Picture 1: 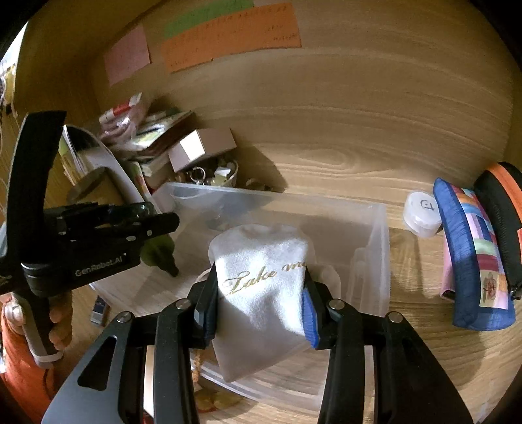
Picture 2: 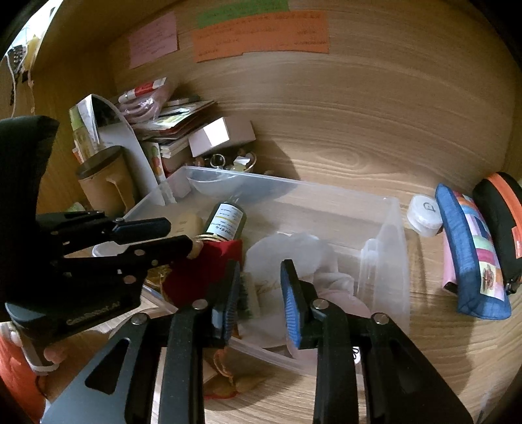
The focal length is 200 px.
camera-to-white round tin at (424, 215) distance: 207 mm
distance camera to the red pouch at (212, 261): 166 mm
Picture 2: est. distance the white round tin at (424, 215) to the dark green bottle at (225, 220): 263 mm
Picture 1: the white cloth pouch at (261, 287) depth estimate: 92 mm
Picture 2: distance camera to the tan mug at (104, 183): 224 mm
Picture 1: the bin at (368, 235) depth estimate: 172 mm
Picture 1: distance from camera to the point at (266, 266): 100 mm
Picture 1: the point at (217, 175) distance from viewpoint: 263 mm
